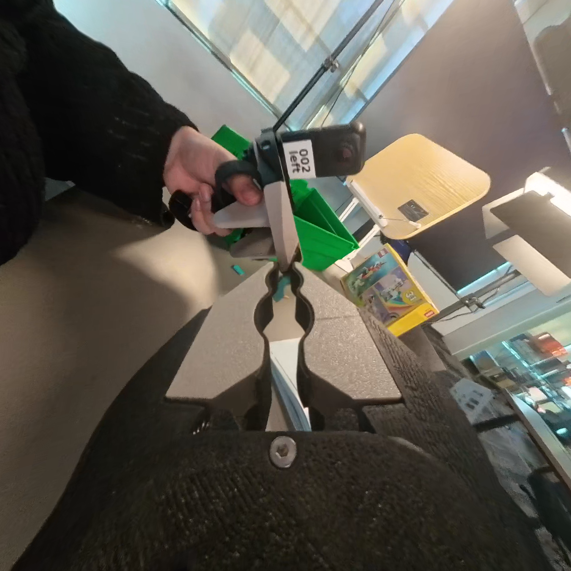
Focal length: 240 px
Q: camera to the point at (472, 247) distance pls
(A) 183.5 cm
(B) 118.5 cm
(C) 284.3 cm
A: (A) 183.5 cm
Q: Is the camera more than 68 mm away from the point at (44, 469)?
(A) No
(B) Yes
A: (B) Yes
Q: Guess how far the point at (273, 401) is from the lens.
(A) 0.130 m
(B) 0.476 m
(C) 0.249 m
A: (C) 0.249 m
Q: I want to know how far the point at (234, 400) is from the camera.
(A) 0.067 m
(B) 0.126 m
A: (A) 0.067 m
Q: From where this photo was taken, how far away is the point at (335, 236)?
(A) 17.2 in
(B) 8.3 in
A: (A) 17.2 in
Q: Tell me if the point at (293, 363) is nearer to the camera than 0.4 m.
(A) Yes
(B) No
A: (A) Yes
